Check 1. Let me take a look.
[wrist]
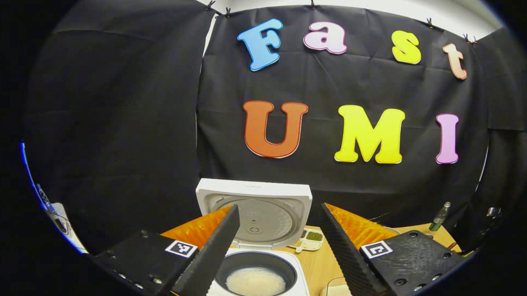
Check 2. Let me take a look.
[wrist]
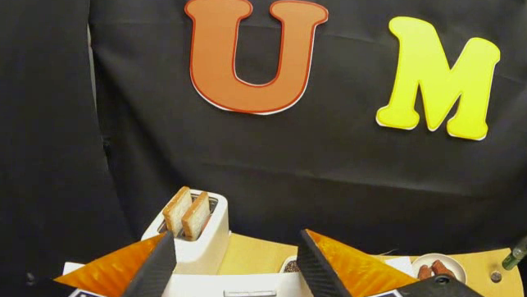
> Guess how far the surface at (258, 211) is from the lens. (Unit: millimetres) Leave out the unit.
701
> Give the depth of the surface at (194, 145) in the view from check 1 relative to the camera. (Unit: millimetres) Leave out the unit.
893
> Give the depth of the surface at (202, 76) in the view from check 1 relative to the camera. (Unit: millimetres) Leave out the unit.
860
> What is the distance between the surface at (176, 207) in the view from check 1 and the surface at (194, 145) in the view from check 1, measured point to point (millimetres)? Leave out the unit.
412
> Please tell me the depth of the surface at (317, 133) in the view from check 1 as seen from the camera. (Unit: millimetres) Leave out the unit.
770
